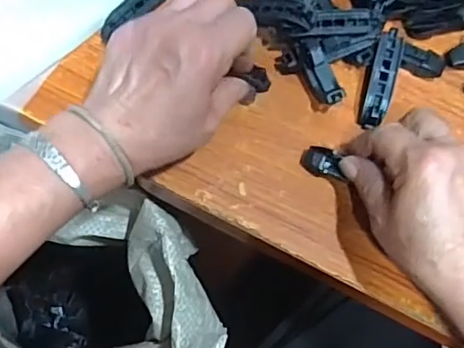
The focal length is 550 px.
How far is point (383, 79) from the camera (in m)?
0.406
